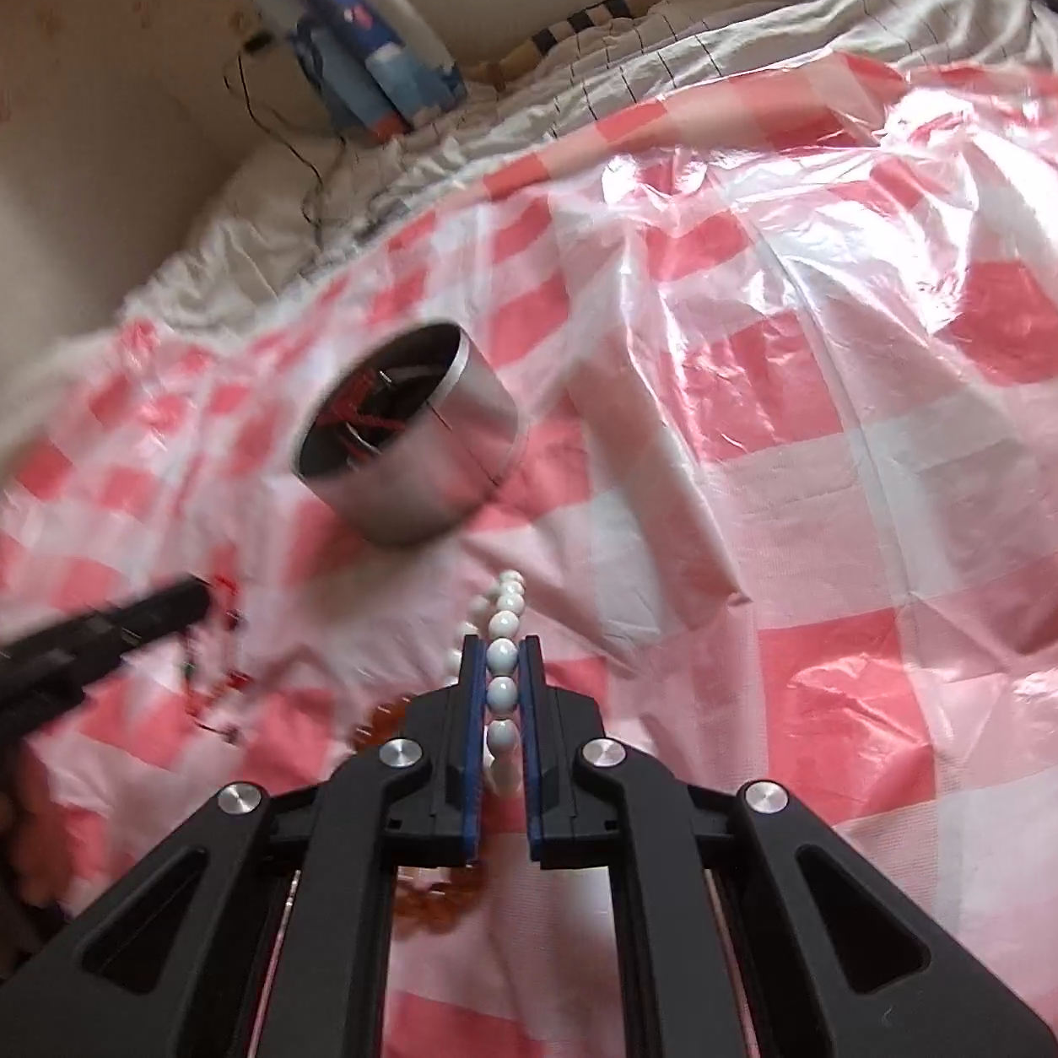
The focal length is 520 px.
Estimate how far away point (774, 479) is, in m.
0.138
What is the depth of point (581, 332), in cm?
20.8
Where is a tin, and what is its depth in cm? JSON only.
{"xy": [440, 476], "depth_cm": 19.9}
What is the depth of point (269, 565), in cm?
26.8
